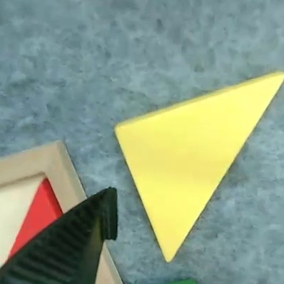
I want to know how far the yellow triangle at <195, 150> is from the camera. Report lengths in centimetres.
13.2 cm
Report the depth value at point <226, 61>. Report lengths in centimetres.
12.8 cm
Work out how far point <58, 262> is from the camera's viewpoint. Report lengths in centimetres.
8.7 cm
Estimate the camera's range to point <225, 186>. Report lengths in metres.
0.145 m
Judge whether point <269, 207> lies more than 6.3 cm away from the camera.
yes
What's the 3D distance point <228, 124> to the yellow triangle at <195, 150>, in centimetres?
1.7 cm
